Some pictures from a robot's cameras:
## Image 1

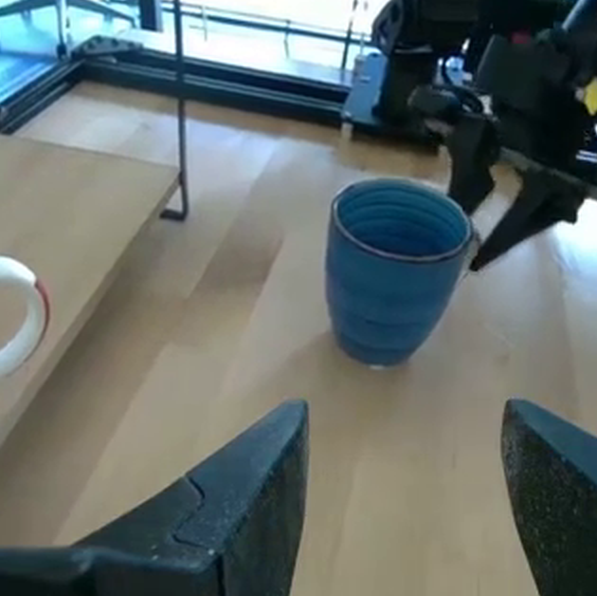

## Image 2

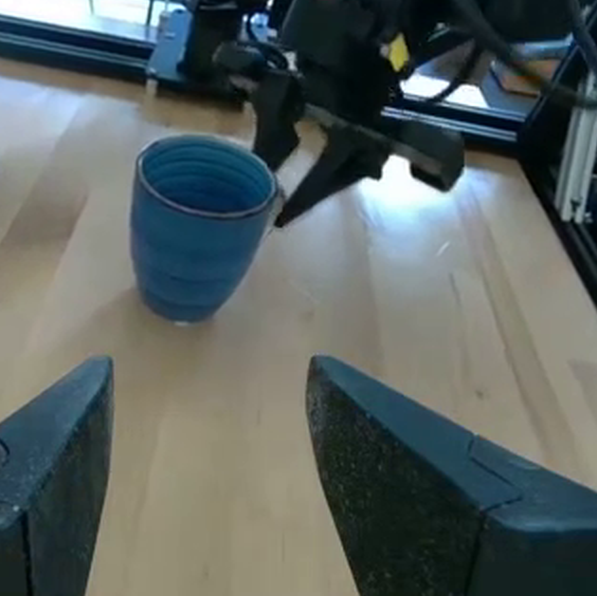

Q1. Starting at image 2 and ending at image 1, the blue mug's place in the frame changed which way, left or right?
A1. right

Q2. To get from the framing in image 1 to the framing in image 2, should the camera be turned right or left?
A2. right

